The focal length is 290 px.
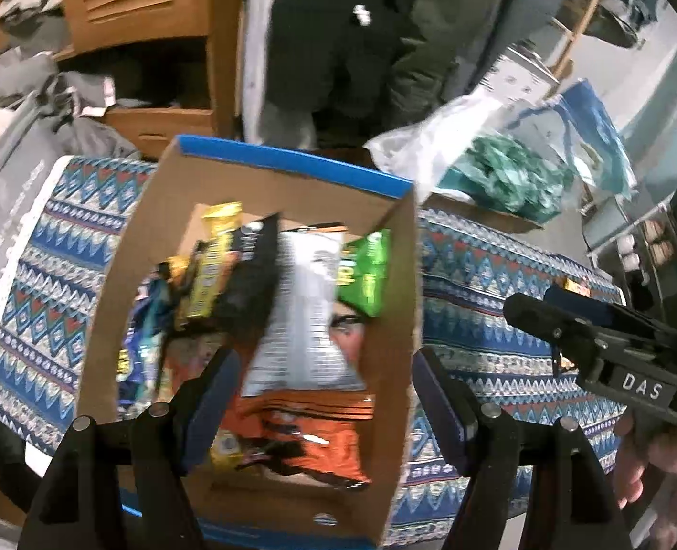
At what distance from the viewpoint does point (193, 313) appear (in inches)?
7.03

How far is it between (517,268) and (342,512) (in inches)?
15.45

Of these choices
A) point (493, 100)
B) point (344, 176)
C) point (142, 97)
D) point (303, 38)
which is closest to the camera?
point (344, 176)

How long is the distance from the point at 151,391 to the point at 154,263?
0.122 m

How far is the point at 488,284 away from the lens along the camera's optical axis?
364 mm

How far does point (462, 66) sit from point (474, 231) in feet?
0.940

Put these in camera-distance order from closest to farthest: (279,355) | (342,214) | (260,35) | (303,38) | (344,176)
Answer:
(279,355)
(344,176)
(342,214)
(303,38)
(260,35)

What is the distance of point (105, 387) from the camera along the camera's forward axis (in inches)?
6.39

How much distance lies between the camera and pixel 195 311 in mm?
178

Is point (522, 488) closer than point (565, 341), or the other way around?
point (565, 341)

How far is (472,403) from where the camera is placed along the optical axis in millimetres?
77

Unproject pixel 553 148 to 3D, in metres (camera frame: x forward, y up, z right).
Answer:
(0.410, 0.239, 0.414)

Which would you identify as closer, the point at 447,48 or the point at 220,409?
the point at 220,409

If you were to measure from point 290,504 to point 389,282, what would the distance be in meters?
0.228

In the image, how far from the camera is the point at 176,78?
0.644 meters

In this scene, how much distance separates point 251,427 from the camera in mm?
191

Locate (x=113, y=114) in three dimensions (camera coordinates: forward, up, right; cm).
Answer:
(52.2, 43.2, -59.5)

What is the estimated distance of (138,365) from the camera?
0.565 feet

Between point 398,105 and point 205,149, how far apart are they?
343mm

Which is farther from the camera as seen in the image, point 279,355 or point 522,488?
point 522,488

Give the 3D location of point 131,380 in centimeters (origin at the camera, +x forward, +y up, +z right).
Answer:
(16.5, -7.8, -15.1)

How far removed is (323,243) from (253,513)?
0.764 ft

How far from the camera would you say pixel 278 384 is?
0.543 feet
